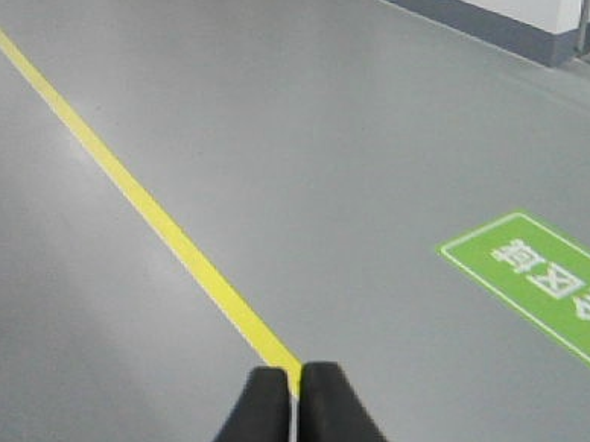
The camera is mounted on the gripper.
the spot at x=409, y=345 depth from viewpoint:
4 ft
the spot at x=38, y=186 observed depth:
7 ft
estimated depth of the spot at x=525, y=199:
6 ft
